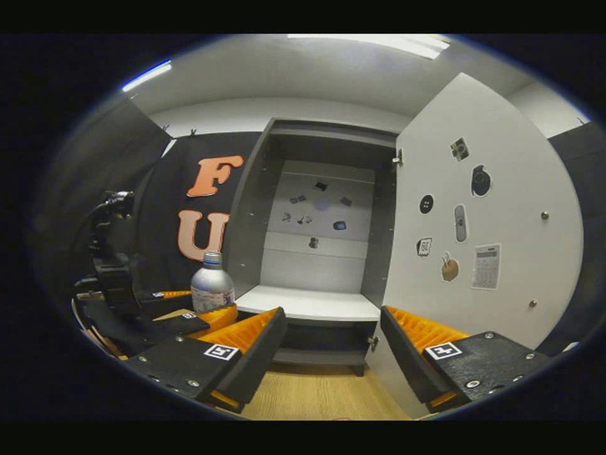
whats closer to the camera the spot at pixel (353, 380) or the spot at pixel (450, 299) The spot at pixel (450, 299)
distance camera the cabinet located at (312, 303)
Answer in centimeters. No need to be exact. 56cm
